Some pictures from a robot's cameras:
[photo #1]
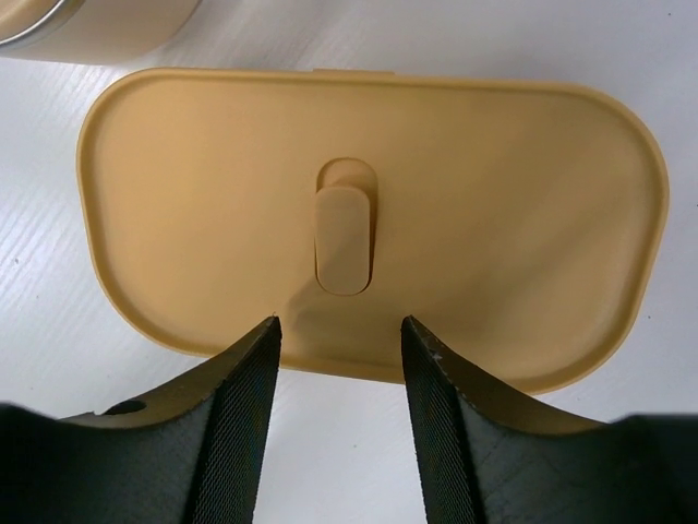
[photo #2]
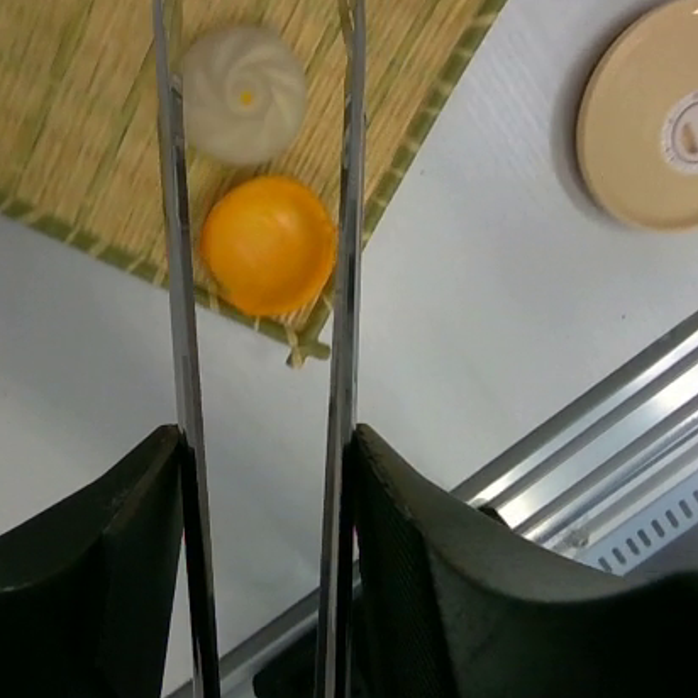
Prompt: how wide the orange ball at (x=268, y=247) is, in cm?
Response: 6.1 cm.

